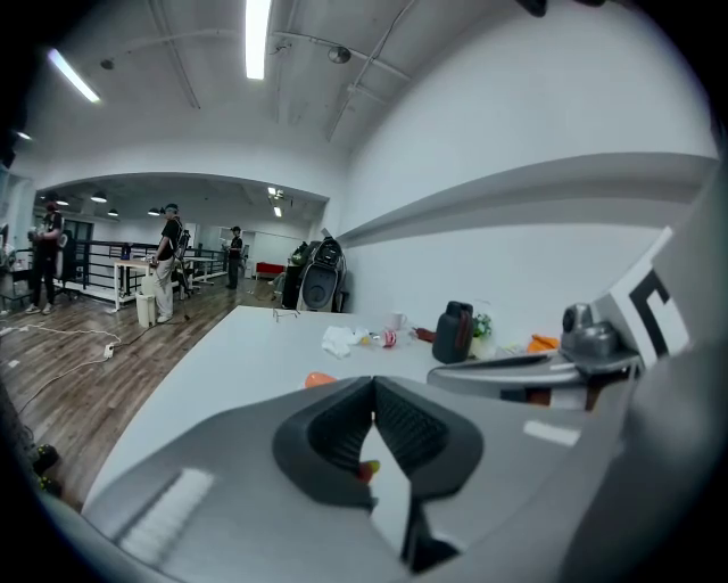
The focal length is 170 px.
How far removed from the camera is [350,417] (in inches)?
3.01

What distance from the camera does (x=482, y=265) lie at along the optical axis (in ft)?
2.174

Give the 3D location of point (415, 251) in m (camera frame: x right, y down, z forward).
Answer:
(0.322, -0.258, 1.068)

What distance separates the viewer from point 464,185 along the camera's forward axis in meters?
0.605

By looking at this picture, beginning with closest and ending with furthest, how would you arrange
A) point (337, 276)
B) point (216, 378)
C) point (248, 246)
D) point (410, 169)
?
point (216, 378) < point (410, 169) < point (337, 276) < point (248, 246)

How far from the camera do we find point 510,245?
55.6cm

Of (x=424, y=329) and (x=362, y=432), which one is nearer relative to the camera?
(x=362, y=432)

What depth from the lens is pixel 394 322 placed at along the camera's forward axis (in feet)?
2.658

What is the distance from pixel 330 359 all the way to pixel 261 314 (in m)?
0.440

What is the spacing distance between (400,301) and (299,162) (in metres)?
2.260

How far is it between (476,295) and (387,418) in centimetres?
76.4

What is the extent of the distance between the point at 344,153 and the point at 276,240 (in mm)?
2603

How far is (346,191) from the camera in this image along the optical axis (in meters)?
2.101

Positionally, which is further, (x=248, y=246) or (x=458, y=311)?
(x=248, y=246)

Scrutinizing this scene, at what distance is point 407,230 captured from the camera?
3.779 ft

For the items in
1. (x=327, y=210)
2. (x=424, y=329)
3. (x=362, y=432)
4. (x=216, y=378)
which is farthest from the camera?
(x=327, y=210)

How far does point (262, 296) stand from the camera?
121.64 inches

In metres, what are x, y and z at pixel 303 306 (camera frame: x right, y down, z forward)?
(-0.573, 0.146, 1.514)

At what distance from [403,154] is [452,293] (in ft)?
3.345

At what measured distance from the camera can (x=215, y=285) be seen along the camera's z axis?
3.179 m

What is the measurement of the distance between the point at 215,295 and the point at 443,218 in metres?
3.667

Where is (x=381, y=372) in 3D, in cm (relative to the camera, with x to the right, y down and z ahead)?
(4.3, 22.2, 43.8)

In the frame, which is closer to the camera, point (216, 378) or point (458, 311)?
point (216, 378)
